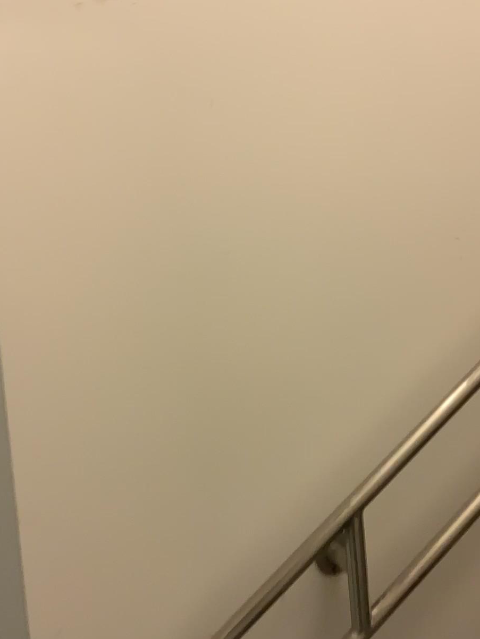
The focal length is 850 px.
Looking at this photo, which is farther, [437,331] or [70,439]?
[437,331]

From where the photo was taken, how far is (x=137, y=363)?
4.37ft

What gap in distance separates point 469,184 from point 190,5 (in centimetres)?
59

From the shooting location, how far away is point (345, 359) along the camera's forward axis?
4.82 ft

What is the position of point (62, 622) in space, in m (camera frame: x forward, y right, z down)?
(1.30, -0.27, 0.46)

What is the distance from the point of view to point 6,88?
1236 millimetres

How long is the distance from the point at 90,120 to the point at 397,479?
2.63ft

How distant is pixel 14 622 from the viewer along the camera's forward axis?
111 centimetres

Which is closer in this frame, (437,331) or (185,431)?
(185,431)

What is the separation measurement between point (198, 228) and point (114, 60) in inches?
11.1

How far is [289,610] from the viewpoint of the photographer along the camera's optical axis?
146 centimetres

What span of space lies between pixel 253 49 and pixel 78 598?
2.98 ft

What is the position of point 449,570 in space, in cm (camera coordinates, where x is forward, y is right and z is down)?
(158, 39, 47)

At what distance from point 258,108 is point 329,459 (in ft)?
1.97

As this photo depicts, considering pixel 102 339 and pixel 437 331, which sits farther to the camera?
pixel 437 331

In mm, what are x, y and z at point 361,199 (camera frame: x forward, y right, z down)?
(1468, 209, -205)

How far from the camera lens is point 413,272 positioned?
1.52 metres

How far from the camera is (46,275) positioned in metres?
1.27

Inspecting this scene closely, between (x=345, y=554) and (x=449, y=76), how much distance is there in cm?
86

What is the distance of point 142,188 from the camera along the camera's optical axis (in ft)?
4.33

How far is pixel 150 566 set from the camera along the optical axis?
1356 millimetres
